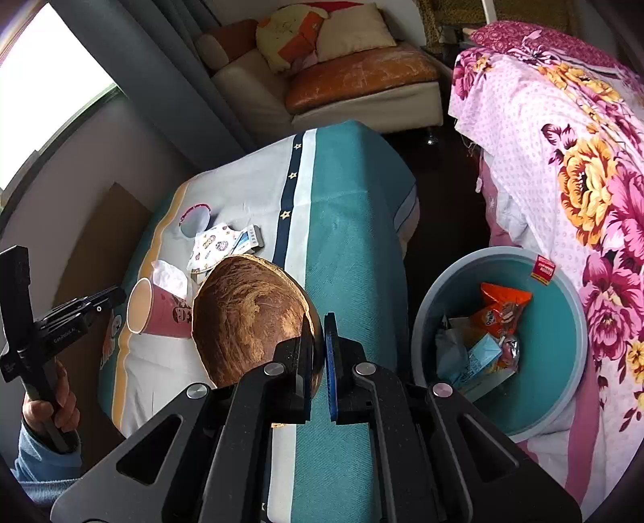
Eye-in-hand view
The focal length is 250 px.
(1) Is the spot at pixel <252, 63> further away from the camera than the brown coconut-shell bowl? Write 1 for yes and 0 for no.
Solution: 1
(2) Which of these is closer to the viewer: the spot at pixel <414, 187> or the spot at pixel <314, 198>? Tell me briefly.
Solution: The spot at pixel <314, 198>, I think.
